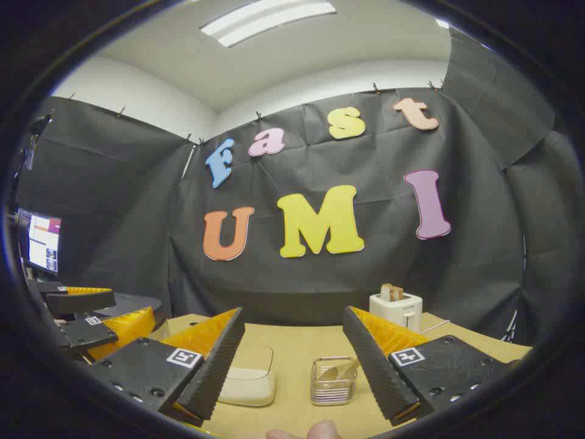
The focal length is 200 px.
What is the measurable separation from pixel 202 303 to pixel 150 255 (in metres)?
0.473

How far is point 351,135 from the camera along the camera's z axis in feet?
2.861

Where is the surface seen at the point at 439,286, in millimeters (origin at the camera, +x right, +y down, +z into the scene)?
(560, 272, 571)

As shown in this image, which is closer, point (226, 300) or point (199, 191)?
point (226, 300)

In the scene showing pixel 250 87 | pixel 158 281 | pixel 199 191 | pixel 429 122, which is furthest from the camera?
pixel 250 87

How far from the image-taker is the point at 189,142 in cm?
141.3

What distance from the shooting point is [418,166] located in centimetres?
69.6

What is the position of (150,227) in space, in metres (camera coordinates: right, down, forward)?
(-0.885, 0.029, 1.025)

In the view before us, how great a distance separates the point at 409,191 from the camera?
689 mm

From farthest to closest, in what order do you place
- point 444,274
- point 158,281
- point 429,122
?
point 158,281, point 429,122, point 444,274

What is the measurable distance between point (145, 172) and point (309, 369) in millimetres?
1461

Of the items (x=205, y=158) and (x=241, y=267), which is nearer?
(x=241, y=267)

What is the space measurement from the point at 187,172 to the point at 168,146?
30.7cm

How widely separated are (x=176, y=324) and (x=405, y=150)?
1.383 meters

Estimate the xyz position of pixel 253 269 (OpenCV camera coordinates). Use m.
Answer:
(-0.171, 0.246, 0.854)

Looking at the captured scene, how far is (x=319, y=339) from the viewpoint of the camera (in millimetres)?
585

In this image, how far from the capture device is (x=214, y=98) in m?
2.075

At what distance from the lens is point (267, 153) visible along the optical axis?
1.052 m

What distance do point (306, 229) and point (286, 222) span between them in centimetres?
10.1

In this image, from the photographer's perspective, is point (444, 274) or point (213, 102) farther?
point (213, 102)

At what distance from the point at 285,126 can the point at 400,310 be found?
3.769ft

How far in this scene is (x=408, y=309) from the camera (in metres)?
0.425

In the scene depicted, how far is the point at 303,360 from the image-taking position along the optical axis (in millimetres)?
427
